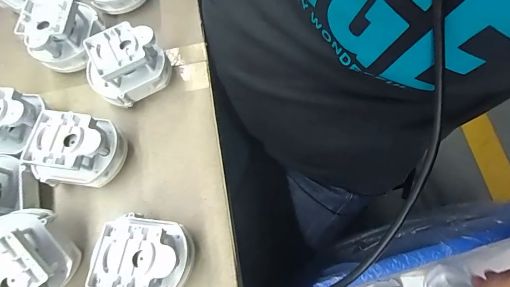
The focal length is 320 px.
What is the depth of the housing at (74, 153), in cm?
27.1
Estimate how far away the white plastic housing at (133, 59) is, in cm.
30.1
